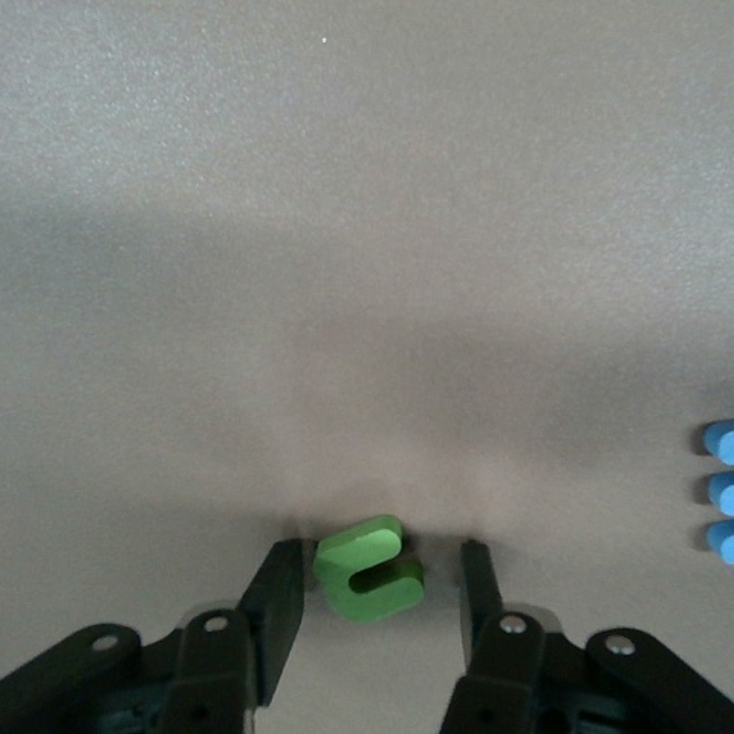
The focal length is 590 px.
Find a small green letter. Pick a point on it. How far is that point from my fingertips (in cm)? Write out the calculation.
Where the fingertips would meet: pixel (379, 597), depth ≈ 16.4 cm
Small green letter: pixel (367, 568), depth ≈ 15.5 cm
Forward = object depth - fingertip depth = 15.5 - 16.4 = -0.9 cm
Right of the fingertips ≈ -0.2 cm
Down from the fingertips ≈ -1.1 cm
Straight-line distance = √(forward² + right² + down²) = √((-0.9)² + (-0.2)² + (-1.1)²) = 1.4 cm
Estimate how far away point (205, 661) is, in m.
0.101
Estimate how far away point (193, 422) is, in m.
0.147
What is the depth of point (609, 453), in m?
0.149
